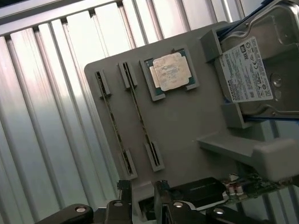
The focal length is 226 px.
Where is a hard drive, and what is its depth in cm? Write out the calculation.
Location: (260, 65)
Edge pixels: (260, 9), (260, 117)
Apparent size = 117 − 9 = 108 px
True size ≈ 10.9 cm
Depth = focal length × true size / apparent size = 226 × 10.9 / 108 = 22.8 cm
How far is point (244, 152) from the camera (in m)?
0.197
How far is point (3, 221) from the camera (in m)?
0.307
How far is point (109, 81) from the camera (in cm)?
29.9
